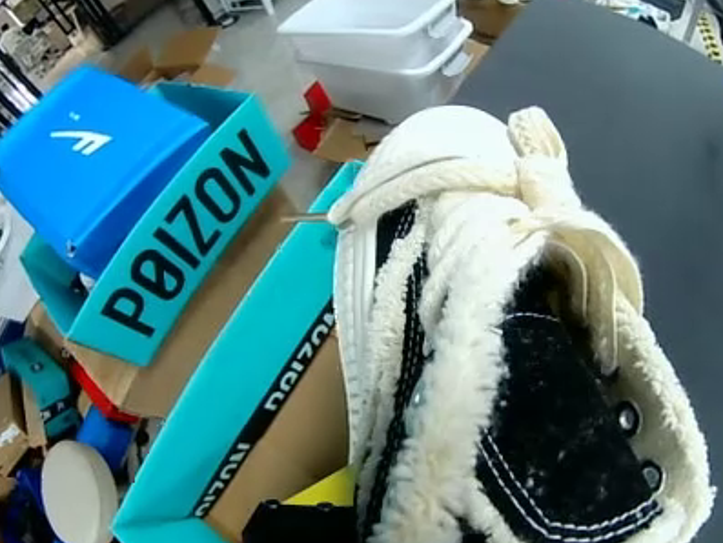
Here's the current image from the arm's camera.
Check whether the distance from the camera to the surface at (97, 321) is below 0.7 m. yep
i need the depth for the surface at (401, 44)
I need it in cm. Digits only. 72.3
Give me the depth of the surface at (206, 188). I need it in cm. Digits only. 48.2
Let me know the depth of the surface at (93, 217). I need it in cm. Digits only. 35.0
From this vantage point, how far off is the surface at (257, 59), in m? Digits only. 2.168
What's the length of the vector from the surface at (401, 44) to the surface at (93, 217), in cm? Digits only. 67.6
